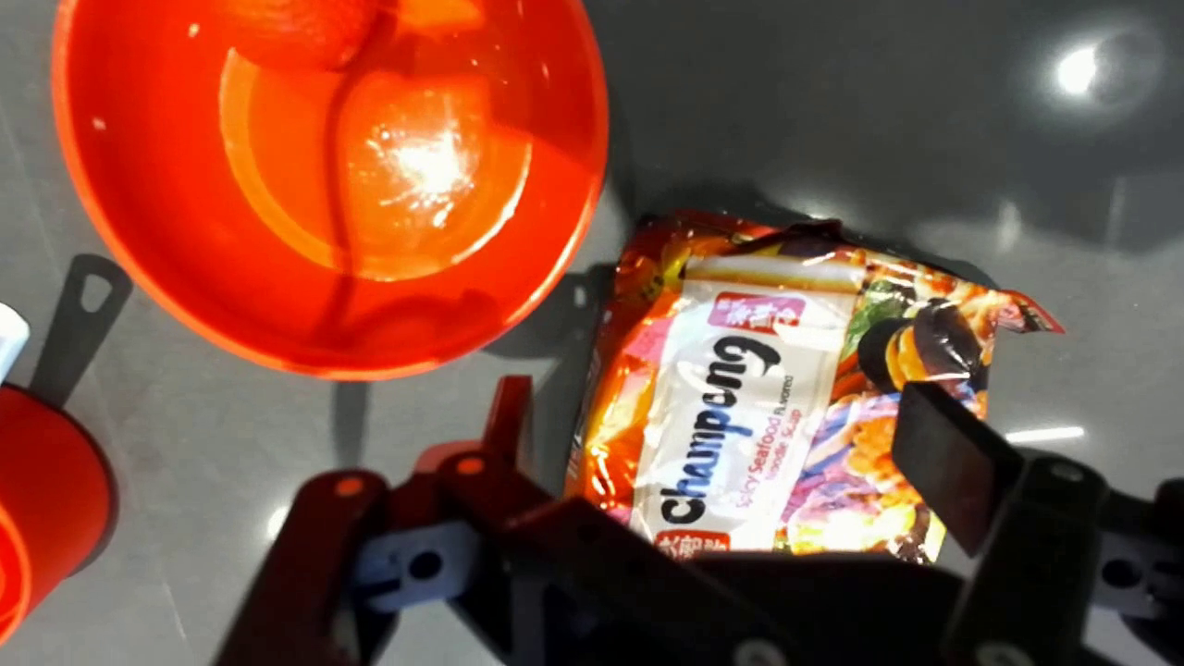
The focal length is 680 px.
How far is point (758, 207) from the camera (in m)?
0.239
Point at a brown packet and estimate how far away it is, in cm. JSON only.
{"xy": [758, 398], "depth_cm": 21.3}
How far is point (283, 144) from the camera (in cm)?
22.1
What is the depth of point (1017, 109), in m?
0.233
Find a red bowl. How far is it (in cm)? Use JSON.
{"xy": [287, 200], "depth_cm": 22.7}
